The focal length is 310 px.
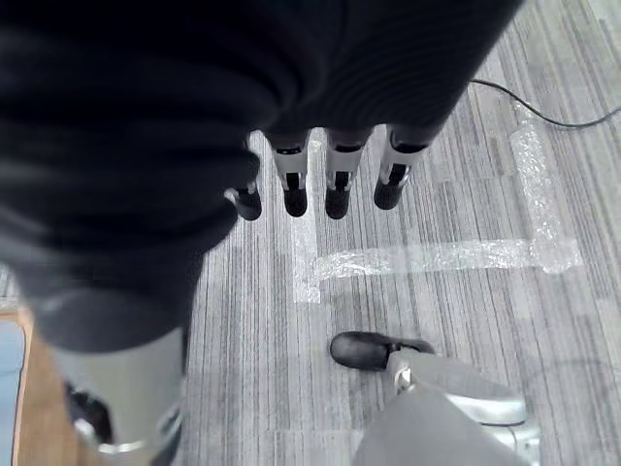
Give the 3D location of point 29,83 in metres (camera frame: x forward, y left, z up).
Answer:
(0.042, 0.037, 0.023)

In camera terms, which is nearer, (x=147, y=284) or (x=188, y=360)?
(x=147, y=284)

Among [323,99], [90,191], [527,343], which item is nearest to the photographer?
[90,191]

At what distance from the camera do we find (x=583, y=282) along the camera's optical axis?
55.3 cm

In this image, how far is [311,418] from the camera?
56.3 centimetres

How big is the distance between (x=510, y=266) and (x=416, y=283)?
0.173 metres

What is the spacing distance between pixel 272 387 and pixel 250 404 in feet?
0.166

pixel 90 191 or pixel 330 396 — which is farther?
pixel 330 396

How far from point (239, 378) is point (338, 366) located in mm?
191

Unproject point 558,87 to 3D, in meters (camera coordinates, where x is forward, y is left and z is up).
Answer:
(0.635, -0.546, 0.334)

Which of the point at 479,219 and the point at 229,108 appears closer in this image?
the point at 229,108

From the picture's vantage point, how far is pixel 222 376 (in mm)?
598

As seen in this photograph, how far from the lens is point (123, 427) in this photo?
65 mm

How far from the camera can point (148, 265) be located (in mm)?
58

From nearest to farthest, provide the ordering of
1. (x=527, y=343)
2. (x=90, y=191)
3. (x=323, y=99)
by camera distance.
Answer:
(x=90, y=191) < (x=323, y=99) < (x=527, y=343)

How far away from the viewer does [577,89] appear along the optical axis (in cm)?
62.9

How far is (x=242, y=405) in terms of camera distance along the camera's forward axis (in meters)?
0.582

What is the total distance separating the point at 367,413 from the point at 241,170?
1.946 ft

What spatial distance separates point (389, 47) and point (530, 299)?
652mm

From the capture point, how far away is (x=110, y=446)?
6.6 centimetres

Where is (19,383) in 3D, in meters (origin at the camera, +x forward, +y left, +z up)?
(0.422, 0.382, -0.188)

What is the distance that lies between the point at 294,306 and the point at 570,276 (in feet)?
1.662

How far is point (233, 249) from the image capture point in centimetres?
64.2
